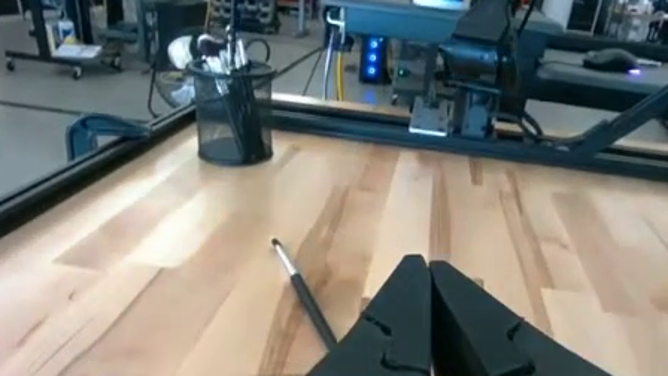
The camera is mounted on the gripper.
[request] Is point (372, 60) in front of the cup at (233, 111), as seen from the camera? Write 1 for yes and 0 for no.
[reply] 0
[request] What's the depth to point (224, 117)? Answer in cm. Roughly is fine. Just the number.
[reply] 52
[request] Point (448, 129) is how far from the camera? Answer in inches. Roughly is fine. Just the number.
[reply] 24
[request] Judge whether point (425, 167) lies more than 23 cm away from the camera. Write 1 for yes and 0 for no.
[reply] 1
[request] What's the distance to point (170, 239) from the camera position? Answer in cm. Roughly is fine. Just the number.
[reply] 39
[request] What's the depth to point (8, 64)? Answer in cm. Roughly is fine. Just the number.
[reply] 397
